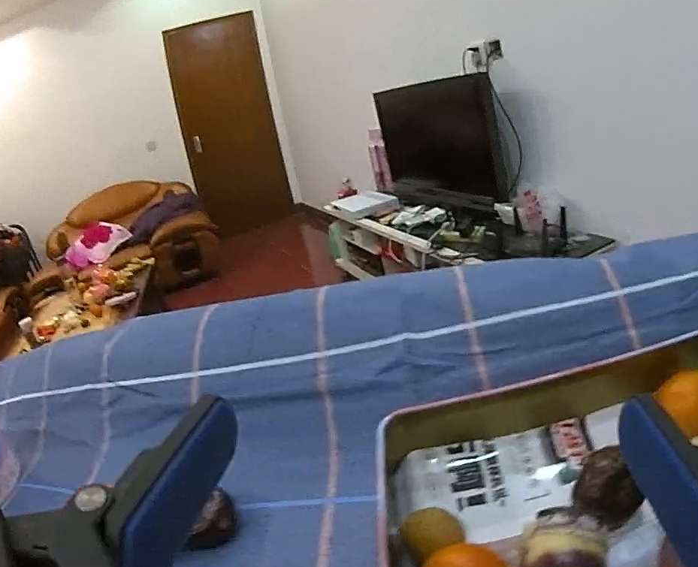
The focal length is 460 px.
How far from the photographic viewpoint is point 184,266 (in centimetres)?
320.3

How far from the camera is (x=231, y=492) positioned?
23.9 centimetres

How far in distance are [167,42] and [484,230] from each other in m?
3.741

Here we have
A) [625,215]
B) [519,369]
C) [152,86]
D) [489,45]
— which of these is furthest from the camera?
[152,86]

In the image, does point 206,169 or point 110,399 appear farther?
point 206,169

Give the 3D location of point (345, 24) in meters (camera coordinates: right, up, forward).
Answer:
(-0.067, 1.505, 2.390)

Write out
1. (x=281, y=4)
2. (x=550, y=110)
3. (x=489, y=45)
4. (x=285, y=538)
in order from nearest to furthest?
(x=285, y=538) → (x=550, y=110) → (x=489, y=45) → (x=281, y=4)

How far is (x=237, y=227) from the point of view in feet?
14.376

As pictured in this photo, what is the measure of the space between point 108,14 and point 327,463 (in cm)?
464.4

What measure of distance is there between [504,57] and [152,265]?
1.929 m

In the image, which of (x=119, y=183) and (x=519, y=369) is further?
(x=119, y=183)

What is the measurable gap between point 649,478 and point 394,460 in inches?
5.50

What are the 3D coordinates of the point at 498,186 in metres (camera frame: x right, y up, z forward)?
(0.498, 0.327, 1.465)

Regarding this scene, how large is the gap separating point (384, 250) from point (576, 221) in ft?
2.915

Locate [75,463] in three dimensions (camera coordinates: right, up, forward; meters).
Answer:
(-0.213, -0.135, 0.285)

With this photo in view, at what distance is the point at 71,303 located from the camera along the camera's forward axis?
1.882 metres

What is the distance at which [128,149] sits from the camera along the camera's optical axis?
12.334ft

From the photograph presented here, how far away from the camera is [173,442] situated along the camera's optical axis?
90mm

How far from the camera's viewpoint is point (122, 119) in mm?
3668

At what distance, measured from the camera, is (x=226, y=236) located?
435.4cm

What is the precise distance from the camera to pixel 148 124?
3782mm

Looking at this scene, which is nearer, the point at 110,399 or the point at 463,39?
the point at 110,399

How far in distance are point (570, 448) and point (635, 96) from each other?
1156 millimetres
